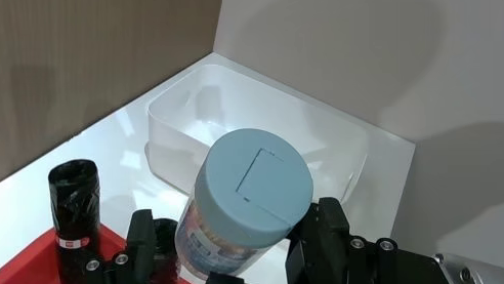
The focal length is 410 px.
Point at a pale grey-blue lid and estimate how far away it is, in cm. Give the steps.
Position in the image: (253, 190)
Edge pixels: (228, 240), (279, 137)
Span in the image = √((279 - 228)² + (240 - 137)²) = 115 px
True span ≈ 5.0 cm
Depth = focal length × true span / span in the image = 410 × 5.0 / 115 = 17.8 cm
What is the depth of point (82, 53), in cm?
60.2
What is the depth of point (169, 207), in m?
0.578
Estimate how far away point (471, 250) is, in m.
0.834
